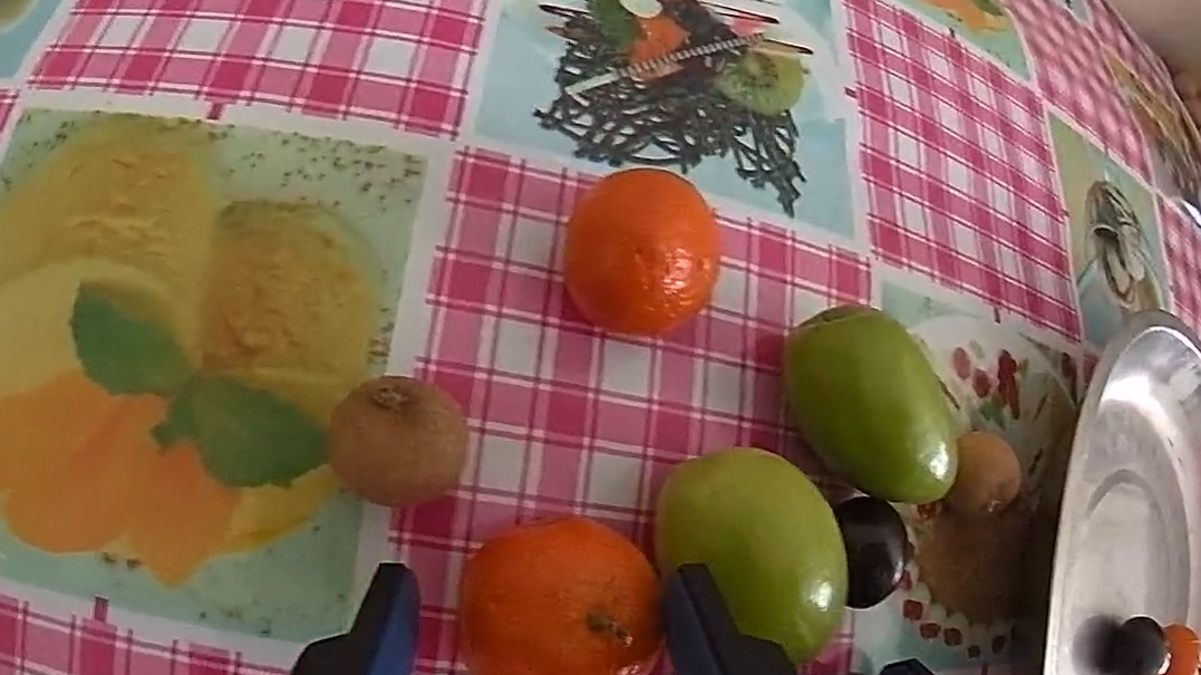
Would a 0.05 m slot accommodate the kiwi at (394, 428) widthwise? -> yes
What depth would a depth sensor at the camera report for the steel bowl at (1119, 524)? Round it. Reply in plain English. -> The steel bowl at (1119, 524) appears at a camera distance of 0.20 m.
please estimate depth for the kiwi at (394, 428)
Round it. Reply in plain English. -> The camera sees the kiwi at (394, 428) at a depth of 0.12 m.
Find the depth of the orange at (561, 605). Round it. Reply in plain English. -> The camera sees the orange at (561, 605) at a depth of 0.11 m.
